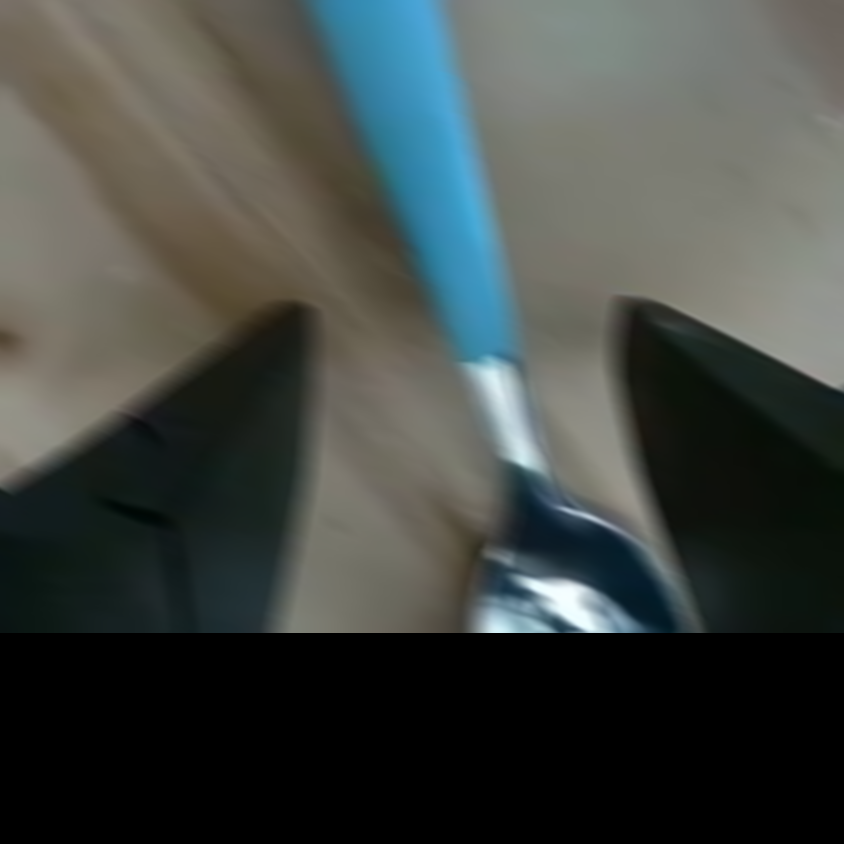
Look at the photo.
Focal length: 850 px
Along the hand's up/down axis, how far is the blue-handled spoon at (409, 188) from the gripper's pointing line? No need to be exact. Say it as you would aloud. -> up by two centimetres
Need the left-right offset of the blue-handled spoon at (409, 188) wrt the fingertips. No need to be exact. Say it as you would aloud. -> left by one centimetre
